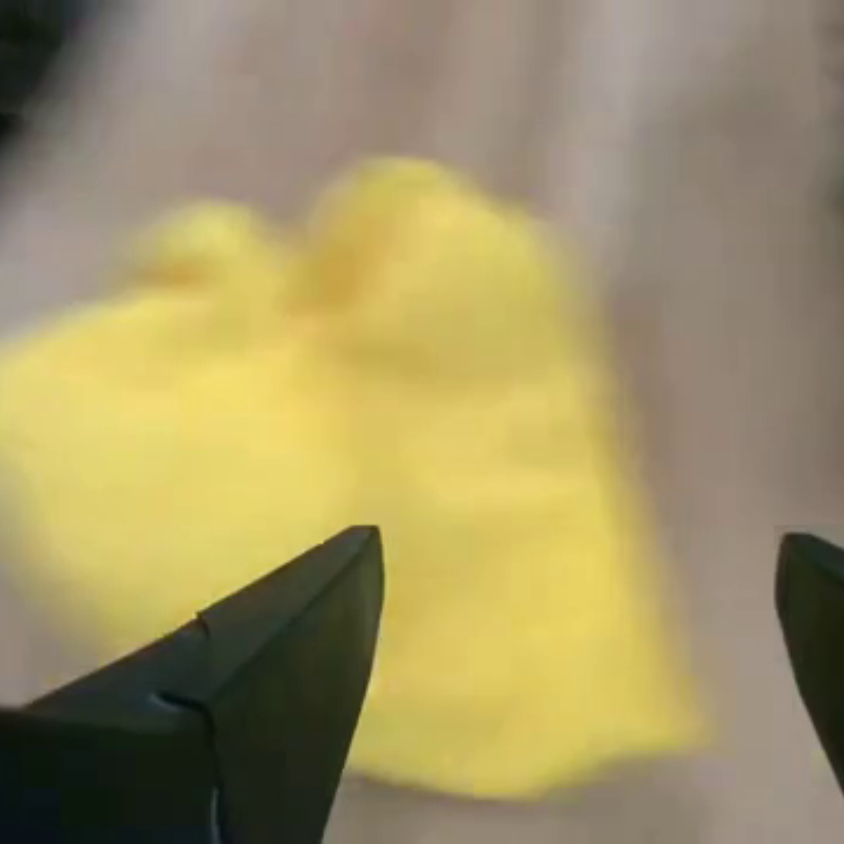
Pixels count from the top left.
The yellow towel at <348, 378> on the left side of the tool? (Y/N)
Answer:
Y.
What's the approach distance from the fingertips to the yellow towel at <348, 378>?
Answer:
10.0 centimeters from the fingertips.
